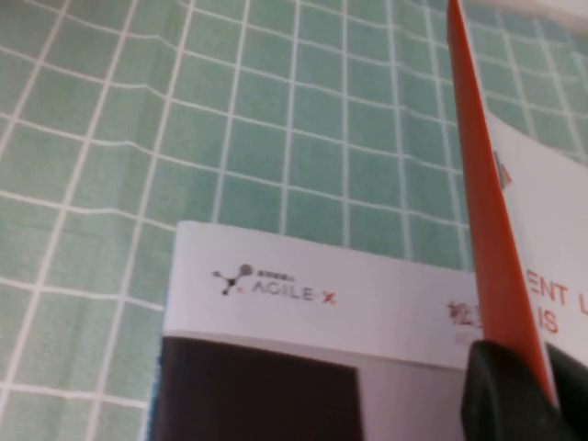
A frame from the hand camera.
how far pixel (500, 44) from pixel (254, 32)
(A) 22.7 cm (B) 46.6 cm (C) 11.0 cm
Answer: A
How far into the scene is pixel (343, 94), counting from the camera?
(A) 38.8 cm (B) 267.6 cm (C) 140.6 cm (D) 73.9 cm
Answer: A
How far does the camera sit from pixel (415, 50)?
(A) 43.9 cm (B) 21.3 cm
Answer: A
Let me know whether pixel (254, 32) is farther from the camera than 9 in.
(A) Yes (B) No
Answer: A
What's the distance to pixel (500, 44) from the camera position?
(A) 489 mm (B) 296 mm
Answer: A
